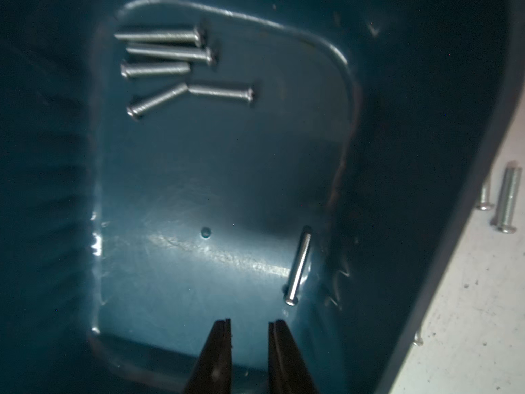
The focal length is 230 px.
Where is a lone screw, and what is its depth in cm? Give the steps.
Position in the image: (298, 269)
Edge pixels: (289, 305), (308, 227)
Apparent span = sqrt((308 - 289)^2 + (305 - 227)^2) = 80 px
Actual span ≈ 5.0 cm
Distance from the camera = focal length * actual span / apparent span = 230 * 5.0 / 80 = 14.4 cm
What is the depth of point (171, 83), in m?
0.118
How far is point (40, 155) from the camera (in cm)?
10.7
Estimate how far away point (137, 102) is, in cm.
12.1
